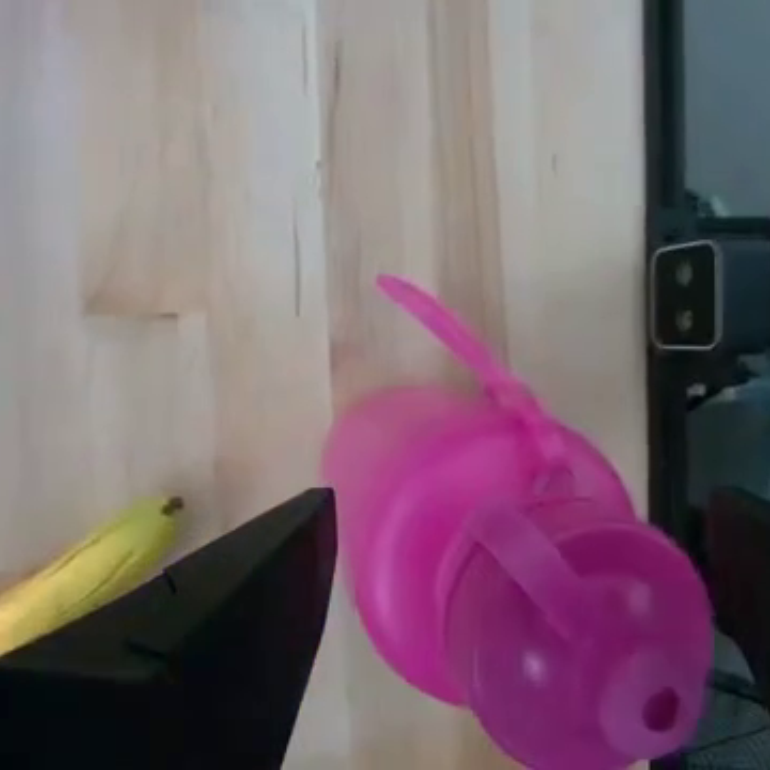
The banana appears at a camera distance of 9.2 in.
Measured in the wrist cam image, the banana's vertical distance from the end effector's aim line is 3.1 in down.
For alignment with the banana, the direction of travel is left.
